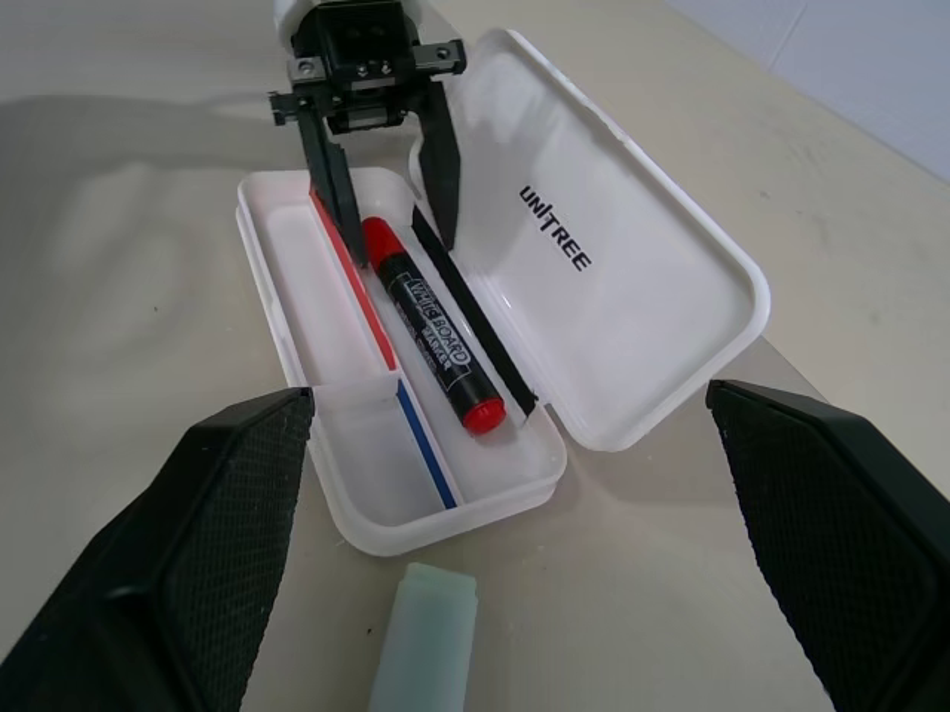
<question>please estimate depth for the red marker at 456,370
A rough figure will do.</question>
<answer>The camera sees the red marker at 456,370 at a depth of 24 centimetres.</answer>
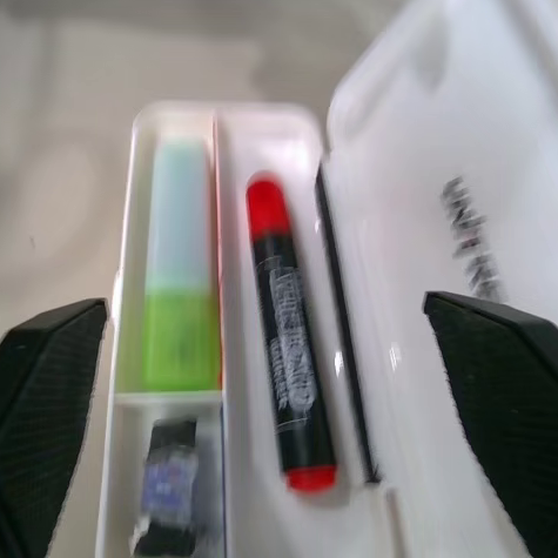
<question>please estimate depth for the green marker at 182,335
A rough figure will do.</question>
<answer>The camera sees the green marker at 182,335 at a depth of 16 centimetres.</answer>
